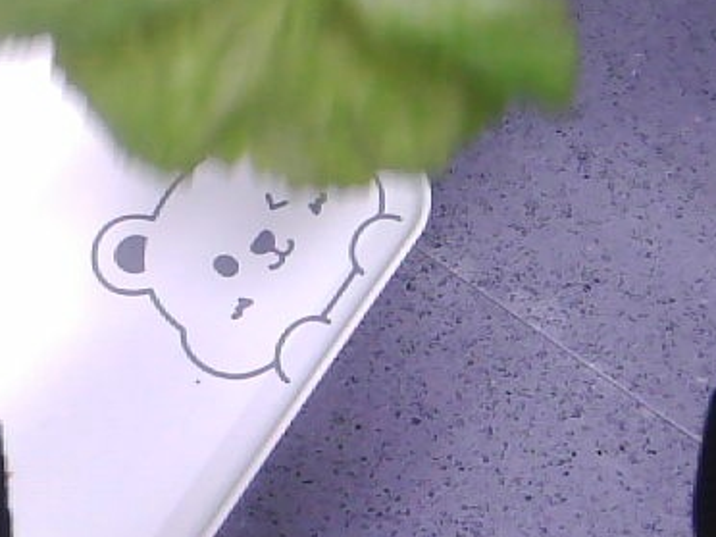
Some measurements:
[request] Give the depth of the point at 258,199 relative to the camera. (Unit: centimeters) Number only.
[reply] 40.8
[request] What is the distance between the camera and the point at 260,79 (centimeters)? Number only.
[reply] 17.9
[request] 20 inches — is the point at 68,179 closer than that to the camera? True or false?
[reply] True.
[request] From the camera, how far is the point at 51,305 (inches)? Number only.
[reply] 15.1
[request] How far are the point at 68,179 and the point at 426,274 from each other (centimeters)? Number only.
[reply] 15.8
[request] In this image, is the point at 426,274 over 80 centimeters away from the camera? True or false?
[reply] False.
